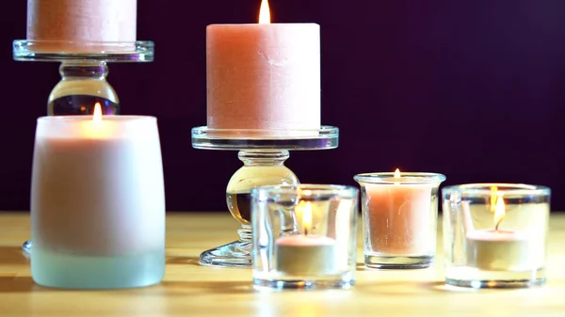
The pink pillar candle @ (264, 76) has a depth from the camera of 109.2 cm.
From the lens, the clear glass votive holder @ (304, 236) is about 102.3 cm away.
Comparing how far the burning candle @ (97, 201) and the tall candle holder @ (82, 73) are from the camera, the nearer is the burning candle.
